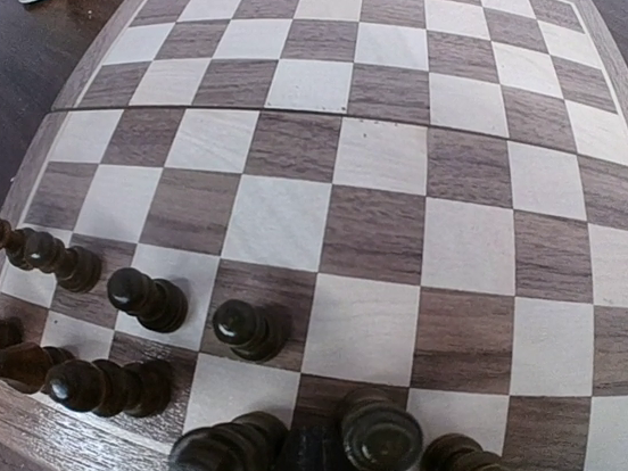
> Camera-to-surface at column 221, row 13 range, in centimetres?
16.7 centimetres
> I'd like the distance from the camera to the surface at column 179, row 139. I need it in centimetres.
13.6 centimetres
> Who's closer to the camera, the surface at column 464, row 381 or the surface at column 343, row 157?
The surface at column 464, row 381
> From the camera, how far is the surface at column 537, row 289, in centimetres?
10.6 centimetres
> How far is the surface at column 146, row 267 from where the picture was taken, in centimetres?
11.7 centimetres
